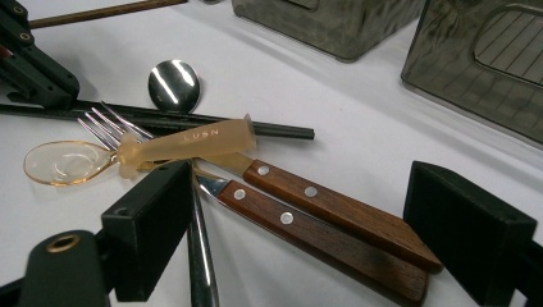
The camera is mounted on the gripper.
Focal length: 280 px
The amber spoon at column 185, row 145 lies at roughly 0.150 m from the camera.
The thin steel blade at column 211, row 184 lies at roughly 0.143 m from the camera.
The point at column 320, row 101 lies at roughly 0.190 m from the camera.
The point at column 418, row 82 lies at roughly 0.182 m from the camera.
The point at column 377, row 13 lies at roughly 0.201 m from the camera.
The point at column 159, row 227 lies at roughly 0.069 m from the camera.
